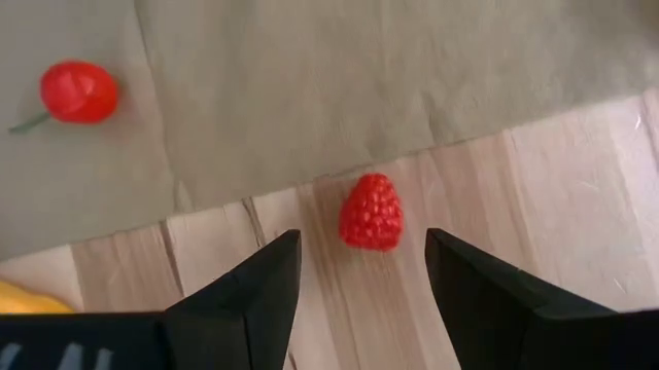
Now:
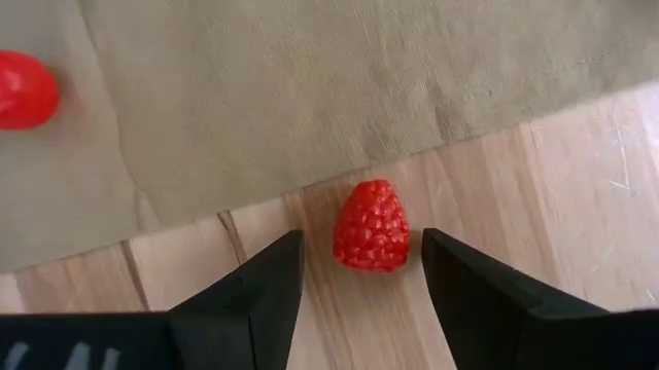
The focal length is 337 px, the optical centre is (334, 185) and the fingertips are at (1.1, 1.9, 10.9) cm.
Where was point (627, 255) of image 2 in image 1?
[597, 249]
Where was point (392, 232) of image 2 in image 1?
[387, 216]
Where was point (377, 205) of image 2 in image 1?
[376, 193]
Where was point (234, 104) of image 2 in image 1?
[259, 105]
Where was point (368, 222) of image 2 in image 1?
[368, 207]
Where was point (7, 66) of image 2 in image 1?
[84, 73]
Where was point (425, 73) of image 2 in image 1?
[421, 85]
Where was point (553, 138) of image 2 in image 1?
[531, 143]
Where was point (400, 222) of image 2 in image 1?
[394, 208]
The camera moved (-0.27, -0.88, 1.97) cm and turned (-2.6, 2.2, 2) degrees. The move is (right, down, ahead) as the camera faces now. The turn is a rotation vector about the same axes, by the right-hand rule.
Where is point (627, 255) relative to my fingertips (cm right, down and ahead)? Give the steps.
Match in image 1: (597, 249)
Lens distortion: small
Corrected for the turn = (597, 249) rotated by (2.6, -2.2, -2) degrees = (577, 223)
Parallax in x = 577 - 627 = -50 px
Pixels from centre = 577 - 334 = 243 px
Depth = (focal length * move right - pixels from centre * move ahead) / parallax = (337 * (-0.27) - 243 * 1.97) / (-50) = (-90.99 - 478.71) / (-50) = -569.7 / (-50) = 11.4 cm
Right of the camera: about 10.1 cm
Down from the camera: about 2.4 cm
Offset = (right, down, depth) - fingertips = (10.1, 2.4, 11.4) - (1.1, 1.9, 10.9) = (9.0, 0.5, 0.5) cm
Would closing now pinch that exact spot? no
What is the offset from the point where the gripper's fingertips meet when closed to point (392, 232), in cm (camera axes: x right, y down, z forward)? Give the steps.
Match in image 1: (387, 216)
Lens distortion: small
Corrected for the turn = (387, 216) rotated by (2.6, -2.2, -2) degrees = (374, 199)
Parallax in y = 199 - 232 = -33 px
Pixels from centre = 199 - 185 = 14 px
Depth = (focal length * move down - pixels from centre * move ahead) / parallax = (337 * (-0.88) - 14 * 1.97) / (-33) = (-296.56 - 27.58) / (-33) = -324.14 / (-33) = 9.8 cm
Right of the camera = (x - centre x) * depth / focal length = (392 - 334) * 9.8 / 337 = 1.7 cm
Down from the camera = (y - centre y) * depth / focal length = (232 - 185) * 9.8 / 337 = 1.4 cm
Offset = (right, down, depth) - fingertips = (1.7, 1.4, 9.8) - (1.1, 1.9, 10.9) = (0.6, -0.5, -1.1) cm
Would closing now pinch that exact spot? yes
